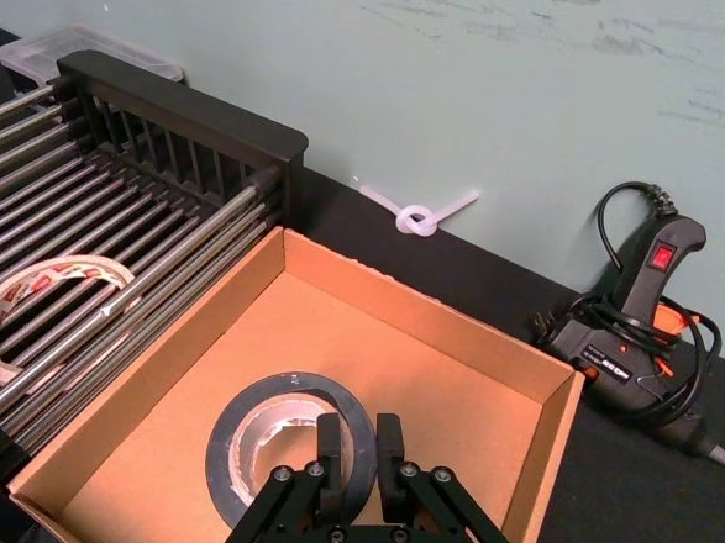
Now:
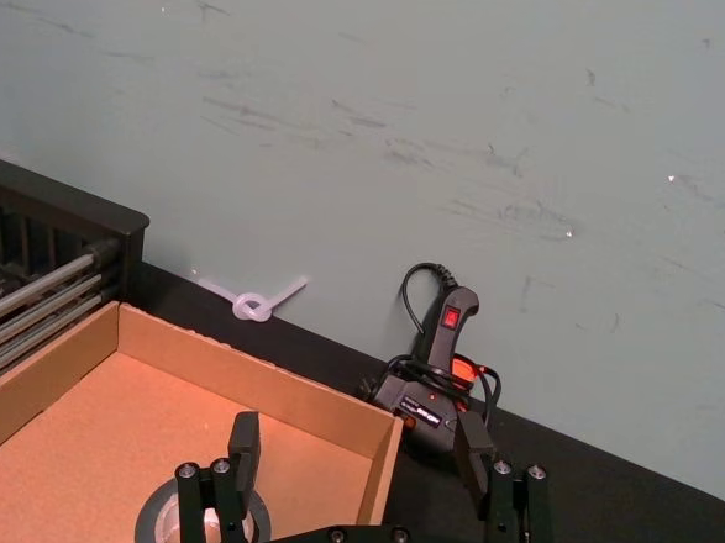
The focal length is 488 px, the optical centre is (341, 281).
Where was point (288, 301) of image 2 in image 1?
[456, 215]
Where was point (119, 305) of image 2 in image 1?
[283, 231]
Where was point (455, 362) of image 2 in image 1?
[659, 309]
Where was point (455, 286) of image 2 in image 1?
[673, 216]
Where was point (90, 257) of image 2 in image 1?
[253, 188]
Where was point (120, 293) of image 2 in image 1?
[283, 217]
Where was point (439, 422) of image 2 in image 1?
[628, 378]
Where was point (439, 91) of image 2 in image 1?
out of view
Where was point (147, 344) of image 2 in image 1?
[312, 268]
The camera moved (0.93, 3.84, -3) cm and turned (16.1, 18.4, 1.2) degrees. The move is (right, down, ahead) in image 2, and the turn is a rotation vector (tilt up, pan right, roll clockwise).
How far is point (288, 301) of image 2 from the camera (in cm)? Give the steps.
Match in image 1: (456, 215)
Lens distortion: small
Corrected for the turn = (456, 215) rotated by (-16.1, -18.4, -1.2) degrees = (296, 353)
Disparity in y = 353 - 301 = 52 px
Pixels from centre = 353 - 281 = 72 px
Depth = (focal length * move down - pixels from centre * move ahead) / disparity = (488 * 3.84 - 72 * (-3)) / 52 = (1873.92 - (-216)) / 52 = 2089.92 / 52 = 40.2 cm
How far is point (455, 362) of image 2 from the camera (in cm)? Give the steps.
Match in image 1: (659, 309)
Lens distortion: small
Corrected for the turn = (659, 309) rotated by (-16.1, -18.4, -1.2) degrees = (480, 435)
Disparity in y = 435 - 362 = 73 px
Pixels from centre = 435 - 281 = 154 px
Depth = (focal length * move down - pixels from centre * move ahead) / disparity = (488 * 3.84 - 154 * (-3)) / 73 = (1873.92 - (-462)) / 73 = 2335.92 / 73 = 32.0 cm
